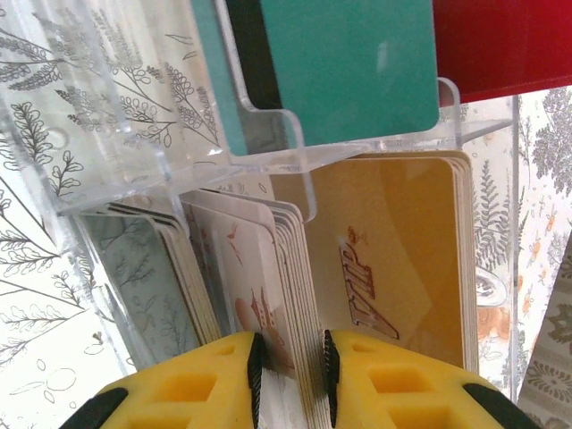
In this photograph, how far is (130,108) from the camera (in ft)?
0.405

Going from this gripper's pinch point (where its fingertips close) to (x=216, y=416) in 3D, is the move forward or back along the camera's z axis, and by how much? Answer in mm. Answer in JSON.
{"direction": "back", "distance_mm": 38}

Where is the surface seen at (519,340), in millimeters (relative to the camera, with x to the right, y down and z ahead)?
(239, 131, 356)

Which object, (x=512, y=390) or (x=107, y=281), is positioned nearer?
(x=107, y=281)

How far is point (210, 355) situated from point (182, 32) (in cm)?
11.4

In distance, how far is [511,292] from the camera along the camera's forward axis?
1.071 feet

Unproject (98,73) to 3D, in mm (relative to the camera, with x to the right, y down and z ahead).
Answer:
(-64, -47, 116)

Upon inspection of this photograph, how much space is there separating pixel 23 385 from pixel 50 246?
0.162 ft

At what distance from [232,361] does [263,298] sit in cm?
1.6

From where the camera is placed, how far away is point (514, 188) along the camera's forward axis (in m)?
0.295

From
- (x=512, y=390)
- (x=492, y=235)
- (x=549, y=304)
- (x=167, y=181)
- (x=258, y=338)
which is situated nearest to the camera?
(x=258, y=338)

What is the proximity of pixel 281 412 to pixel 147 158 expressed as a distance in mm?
96

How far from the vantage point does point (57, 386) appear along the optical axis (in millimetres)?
125

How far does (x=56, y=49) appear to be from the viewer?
10.9 cm

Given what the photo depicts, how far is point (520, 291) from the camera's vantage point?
338 millimetres

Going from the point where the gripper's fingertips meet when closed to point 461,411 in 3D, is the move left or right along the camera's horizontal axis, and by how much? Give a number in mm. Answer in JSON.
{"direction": "right", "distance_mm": 26}

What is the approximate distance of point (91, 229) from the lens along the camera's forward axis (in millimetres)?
122

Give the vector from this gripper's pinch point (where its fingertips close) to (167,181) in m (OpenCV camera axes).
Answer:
(-0.047, -0.048, 0.039)

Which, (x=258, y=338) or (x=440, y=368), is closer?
(x=440, y=368)

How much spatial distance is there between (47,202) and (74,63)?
0.152ft

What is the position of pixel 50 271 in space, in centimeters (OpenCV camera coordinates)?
(-8.1, 1.9, 11.8)

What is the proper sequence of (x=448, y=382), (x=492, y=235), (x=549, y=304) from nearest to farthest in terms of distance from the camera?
1. (x=448, y=382)
2. (x=492, y=235)
3. (x=549, y=304)

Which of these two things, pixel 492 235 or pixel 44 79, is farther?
pixel 492 235

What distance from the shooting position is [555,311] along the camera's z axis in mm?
430

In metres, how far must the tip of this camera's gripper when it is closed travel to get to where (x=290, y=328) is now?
0.017

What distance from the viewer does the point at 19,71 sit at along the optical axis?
0.344 ft

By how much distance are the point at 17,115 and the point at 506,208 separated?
327mm
